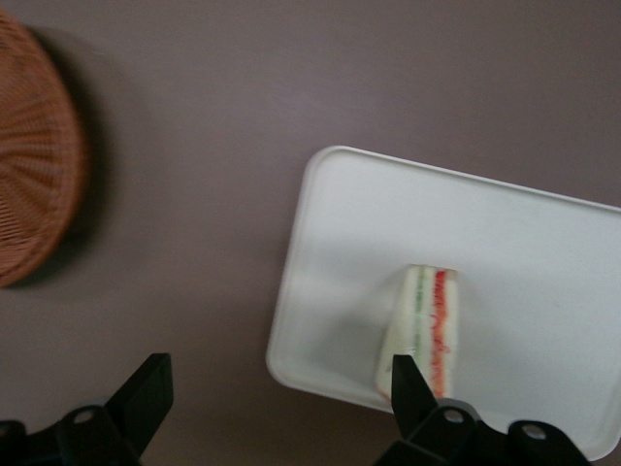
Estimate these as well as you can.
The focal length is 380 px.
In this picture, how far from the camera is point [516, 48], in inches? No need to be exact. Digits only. 14
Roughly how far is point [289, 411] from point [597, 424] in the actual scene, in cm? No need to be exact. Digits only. 33
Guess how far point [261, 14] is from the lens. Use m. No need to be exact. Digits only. 0.36
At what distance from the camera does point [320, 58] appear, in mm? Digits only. 363
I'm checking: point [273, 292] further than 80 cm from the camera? No
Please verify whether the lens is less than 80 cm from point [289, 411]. Yes
